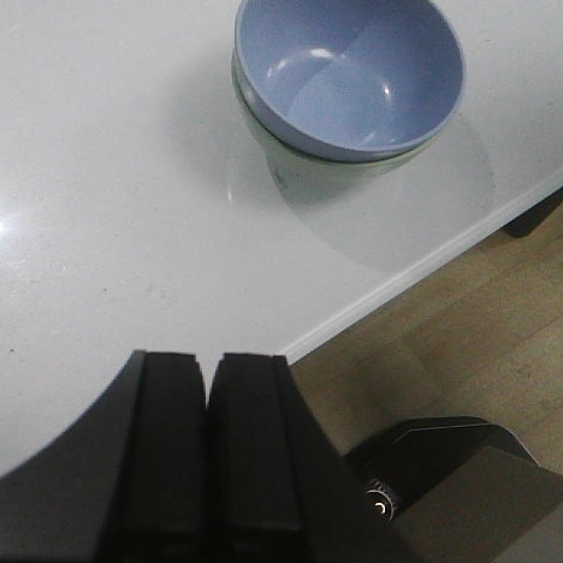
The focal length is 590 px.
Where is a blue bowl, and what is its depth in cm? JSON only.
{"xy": [351, 81], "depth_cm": 38.3}
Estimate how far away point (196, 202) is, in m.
0.37
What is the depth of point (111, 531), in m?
0.07
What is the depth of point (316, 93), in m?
0.38
